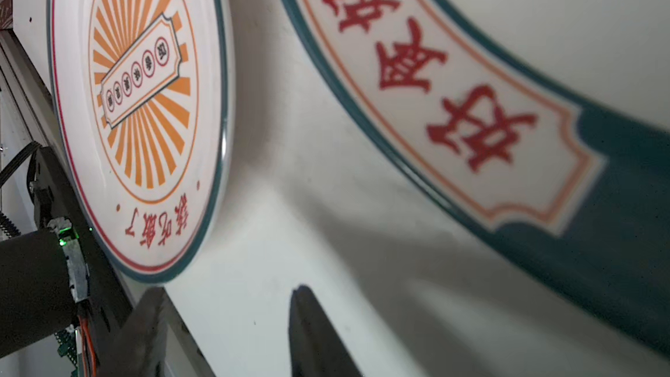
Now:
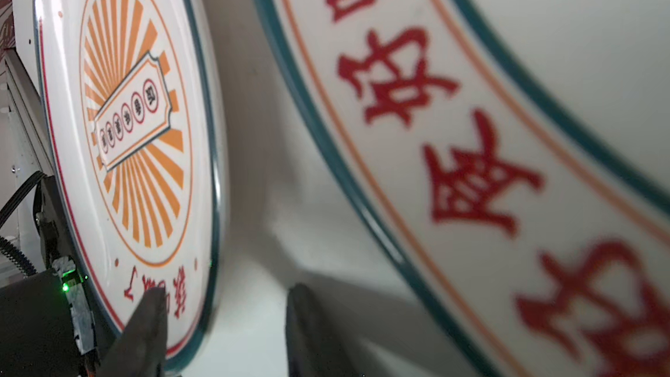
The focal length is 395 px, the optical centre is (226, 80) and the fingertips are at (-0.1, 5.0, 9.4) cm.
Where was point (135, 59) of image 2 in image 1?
[148, 21]
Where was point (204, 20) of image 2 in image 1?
out of view
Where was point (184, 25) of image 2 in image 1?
out of view
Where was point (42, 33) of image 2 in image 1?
[54, 3]
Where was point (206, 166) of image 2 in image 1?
[215, 98]
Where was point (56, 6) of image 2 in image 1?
out of view
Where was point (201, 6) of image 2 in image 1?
out of view
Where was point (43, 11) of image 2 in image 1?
out of view
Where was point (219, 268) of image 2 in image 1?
[221, 180]
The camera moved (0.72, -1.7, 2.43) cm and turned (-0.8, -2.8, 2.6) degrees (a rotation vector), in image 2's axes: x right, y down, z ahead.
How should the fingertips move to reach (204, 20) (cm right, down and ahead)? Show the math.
In image 1: out of view, so can't triangulate
Depth: about 8.3 cm
Right of the camera = (x - centre x) * depth / focal length = (204 - 226) * 8.3 / 395 = -0.5 cm
Down from the camera = (y - centre y) * depth / focal length = (20 - 80) * 8.3 / 395 = -1.3 cm
Offset = (right, down, depth) - fingertips = (-0.5, -1.3, 8.3) - (-0.1, 5.0, 9.4) = (-0.4, -6.3, -1.1) cm
Is that point where the fingertips would close? no
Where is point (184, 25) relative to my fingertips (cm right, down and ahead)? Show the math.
In image 1: out of view, so can't triangulate
Depth: about 9.1 cm
Right of the camera = (x - centre x) * depth / focal length = (184 - 226) * 9.1 / 395 = -1.0 cm
Down from the camera = (y - centre y) * depth / focal length = (25 - 80) * 9.1 / 395 = -1.3 cm
Offset = (right, down, depth) - fingertips = (-1.0, -1.3, 9.1) - (-0.1, 5.0, 9.4) = (-0.9, -6.3, -0.3) cm
Is that point where the fingertips would close? no
